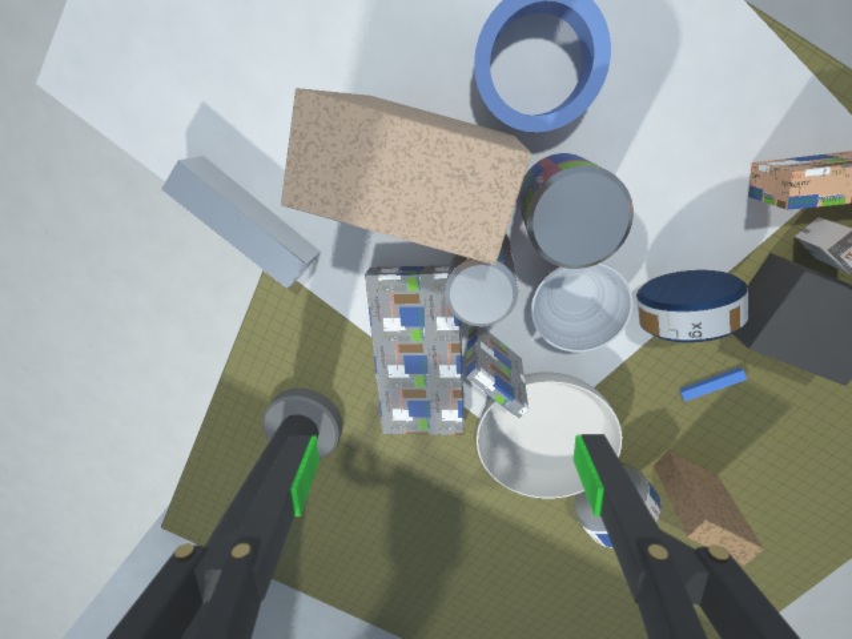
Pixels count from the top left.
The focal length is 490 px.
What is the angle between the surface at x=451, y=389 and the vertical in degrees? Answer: 90
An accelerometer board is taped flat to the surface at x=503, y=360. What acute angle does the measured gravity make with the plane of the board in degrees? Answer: 0
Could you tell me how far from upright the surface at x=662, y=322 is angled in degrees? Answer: 41
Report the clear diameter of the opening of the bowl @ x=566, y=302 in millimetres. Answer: 84
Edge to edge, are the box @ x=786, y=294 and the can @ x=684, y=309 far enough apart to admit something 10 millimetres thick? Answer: yes
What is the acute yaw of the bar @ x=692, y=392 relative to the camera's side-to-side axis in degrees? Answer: 29
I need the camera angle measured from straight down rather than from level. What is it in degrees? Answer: 24
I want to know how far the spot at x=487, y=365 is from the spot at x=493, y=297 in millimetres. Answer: 104
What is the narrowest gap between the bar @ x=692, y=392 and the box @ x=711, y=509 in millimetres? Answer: 66
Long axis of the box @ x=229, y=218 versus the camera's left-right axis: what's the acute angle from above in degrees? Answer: 40
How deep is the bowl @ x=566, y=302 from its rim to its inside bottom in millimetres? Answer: 39
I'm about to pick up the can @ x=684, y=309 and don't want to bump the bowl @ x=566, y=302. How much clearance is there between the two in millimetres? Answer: 4
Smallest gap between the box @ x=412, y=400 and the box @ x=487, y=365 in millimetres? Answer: 7
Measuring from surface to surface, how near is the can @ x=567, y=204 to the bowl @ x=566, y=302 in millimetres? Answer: 15
